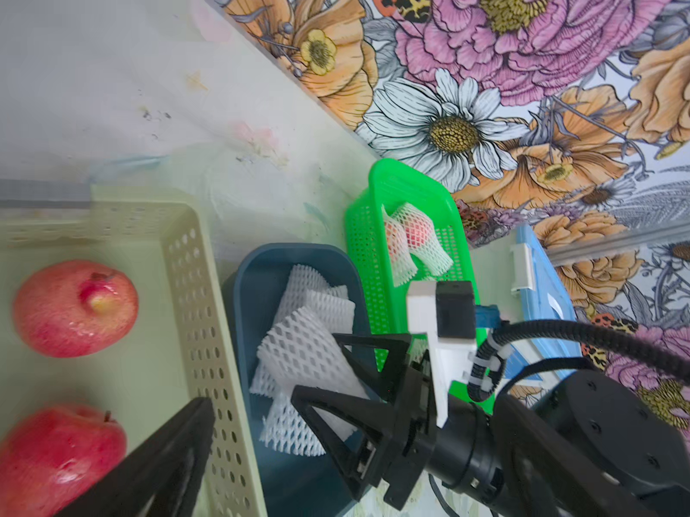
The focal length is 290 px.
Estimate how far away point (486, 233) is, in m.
0.848
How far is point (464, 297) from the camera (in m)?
0.191
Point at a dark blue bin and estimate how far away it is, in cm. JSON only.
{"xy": [303, 489], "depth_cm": 30.1}
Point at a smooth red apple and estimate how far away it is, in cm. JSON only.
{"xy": [76, 302], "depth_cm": 19.1}
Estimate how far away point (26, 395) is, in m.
0.196
